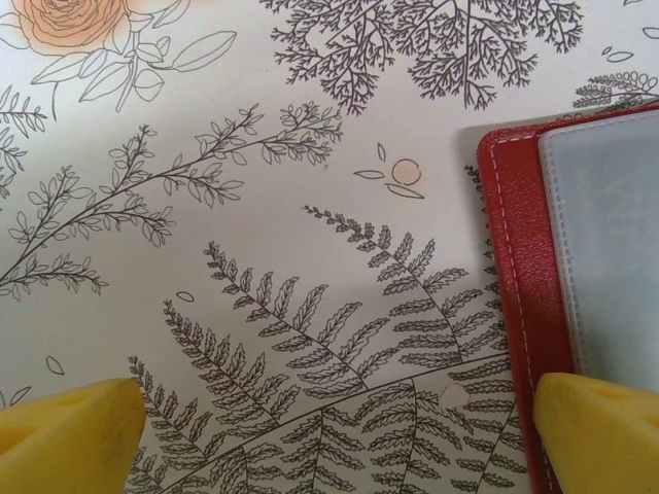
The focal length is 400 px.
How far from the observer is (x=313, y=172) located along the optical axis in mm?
108

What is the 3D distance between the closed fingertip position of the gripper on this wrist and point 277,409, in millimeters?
21

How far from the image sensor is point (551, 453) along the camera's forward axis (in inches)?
3.50

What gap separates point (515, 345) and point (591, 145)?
0.167 feet

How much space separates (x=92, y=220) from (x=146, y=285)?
0.084ft

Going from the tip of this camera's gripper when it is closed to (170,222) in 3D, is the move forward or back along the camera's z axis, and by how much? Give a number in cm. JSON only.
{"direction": "forward", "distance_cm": 1.8}

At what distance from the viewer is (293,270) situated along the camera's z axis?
10.7cm

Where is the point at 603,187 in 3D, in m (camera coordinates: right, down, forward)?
(0.065, -0.014, 0.095)

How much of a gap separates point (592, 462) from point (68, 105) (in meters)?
0.159

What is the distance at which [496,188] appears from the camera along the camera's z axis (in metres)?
0.097

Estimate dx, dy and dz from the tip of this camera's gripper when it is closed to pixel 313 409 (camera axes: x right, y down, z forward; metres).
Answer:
(-0.007, 0.007, 0.009)

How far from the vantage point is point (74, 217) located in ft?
0.377

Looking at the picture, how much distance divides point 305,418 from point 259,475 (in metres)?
0.019

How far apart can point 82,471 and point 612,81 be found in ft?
0.483

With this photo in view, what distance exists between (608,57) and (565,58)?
1.0cm

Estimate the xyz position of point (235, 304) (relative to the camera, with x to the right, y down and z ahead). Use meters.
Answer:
(-0.026, 0.015, 0.107)

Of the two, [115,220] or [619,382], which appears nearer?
[619,382]

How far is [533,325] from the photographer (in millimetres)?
94

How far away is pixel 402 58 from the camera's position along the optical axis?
0.356 feet

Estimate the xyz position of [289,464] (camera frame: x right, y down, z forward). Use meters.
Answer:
(-0.011, 0.056, 0.102)

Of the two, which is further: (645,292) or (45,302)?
(45,302)

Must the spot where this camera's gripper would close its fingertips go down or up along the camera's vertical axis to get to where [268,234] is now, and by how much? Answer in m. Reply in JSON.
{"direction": "up", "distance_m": 0.038}

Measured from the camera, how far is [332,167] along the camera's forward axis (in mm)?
108

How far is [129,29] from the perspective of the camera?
0.388ft
